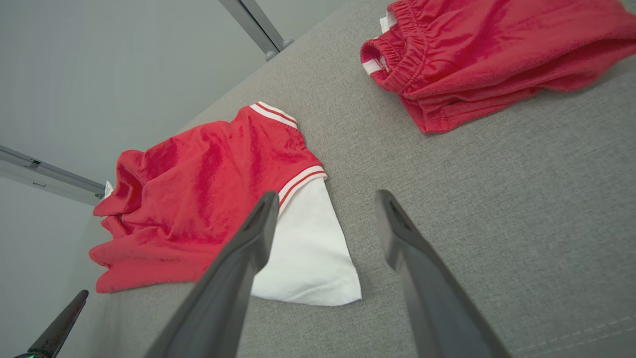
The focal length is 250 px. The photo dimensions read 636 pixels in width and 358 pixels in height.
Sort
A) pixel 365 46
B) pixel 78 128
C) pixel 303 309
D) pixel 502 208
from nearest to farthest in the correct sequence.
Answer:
pixel 502 208 < pixel 303 309 < pixel 365 46 < pixel 78 128

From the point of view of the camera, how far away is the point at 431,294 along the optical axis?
0.208 ft

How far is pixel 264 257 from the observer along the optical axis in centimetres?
8.6

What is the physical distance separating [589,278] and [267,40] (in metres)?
0.827

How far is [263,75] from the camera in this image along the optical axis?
16.53 inches

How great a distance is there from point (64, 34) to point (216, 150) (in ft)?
2.332

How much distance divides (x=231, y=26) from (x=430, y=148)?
0.713 meters

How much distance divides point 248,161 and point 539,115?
0.263 metres

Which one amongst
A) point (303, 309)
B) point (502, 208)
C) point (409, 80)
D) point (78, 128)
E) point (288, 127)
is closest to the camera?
point (502, 208)

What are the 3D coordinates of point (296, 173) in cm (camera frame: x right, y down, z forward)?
(-2.1, -0.4, 24.9)

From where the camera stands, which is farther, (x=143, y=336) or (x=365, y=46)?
(x=143, y=336)

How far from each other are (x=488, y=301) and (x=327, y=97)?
0.800 feet

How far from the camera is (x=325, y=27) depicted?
39.0cm

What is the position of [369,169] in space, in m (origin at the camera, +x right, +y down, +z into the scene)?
(0.048, -0.008, 0.224)

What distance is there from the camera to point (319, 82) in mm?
314

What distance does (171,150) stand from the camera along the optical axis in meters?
0.362

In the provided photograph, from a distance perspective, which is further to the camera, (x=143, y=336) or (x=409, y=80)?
(x=143, y=336)

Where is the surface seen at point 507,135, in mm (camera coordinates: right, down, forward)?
(141, -32, 179)

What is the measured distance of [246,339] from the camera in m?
0.231

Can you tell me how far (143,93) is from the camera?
0.788 m

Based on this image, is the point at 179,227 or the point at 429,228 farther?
the point at 179,227

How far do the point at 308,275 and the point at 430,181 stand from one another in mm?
126

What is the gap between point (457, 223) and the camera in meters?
0.176
